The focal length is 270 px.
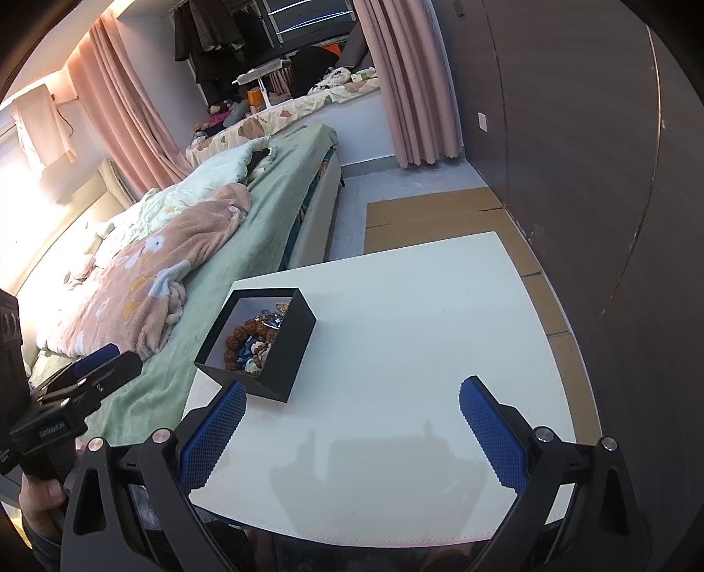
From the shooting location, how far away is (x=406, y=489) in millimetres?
186

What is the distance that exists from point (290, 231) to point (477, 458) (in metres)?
0.75

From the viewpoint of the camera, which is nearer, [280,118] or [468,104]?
[468,104]

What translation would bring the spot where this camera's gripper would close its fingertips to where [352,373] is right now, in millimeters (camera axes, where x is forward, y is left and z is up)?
(153, 0, -40)

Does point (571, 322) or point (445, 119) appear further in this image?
point (445, 119)

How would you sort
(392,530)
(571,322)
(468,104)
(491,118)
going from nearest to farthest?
(392,530) → (571,322) → (491,118) → (468,104)

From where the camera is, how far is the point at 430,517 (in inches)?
6.37

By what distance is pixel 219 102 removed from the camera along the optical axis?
174.8cm

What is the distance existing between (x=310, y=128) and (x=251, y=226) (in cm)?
110.5

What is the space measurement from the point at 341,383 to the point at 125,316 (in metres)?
0.46

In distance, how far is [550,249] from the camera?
724mm

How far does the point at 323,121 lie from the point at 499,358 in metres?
1.76

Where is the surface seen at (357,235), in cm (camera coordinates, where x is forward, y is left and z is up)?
(125.5, -3.2, 31.3)

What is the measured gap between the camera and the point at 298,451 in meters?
0.24

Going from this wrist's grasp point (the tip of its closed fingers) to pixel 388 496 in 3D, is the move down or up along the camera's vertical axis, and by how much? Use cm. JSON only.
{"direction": "down", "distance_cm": 13.0}

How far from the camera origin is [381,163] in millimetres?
1655

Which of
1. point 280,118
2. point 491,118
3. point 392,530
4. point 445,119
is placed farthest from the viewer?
point 280,118

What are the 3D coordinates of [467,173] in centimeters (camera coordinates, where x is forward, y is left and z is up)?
(140.8, -71.0, 78.1)

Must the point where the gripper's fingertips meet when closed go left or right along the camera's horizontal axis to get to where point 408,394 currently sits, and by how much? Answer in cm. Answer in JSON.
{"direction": "right", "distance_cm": 5.5}

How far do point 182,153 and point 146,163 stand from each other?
329mm

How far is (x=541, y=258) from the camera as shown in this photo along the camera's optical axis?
80.7 cm

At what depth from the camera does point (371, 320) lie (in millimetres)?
321

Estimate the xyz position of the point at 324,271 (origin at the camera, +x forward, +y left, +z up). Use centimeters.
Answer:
(40.8, 4.0, 4.6)

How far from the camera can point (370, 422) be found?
0.24 m

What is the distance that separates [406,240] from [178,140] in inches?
78.44

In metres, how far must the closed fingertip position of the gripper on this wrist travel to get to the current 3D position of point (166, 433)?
0.09

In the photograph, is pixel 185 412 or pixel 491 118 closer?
pixel 185 412
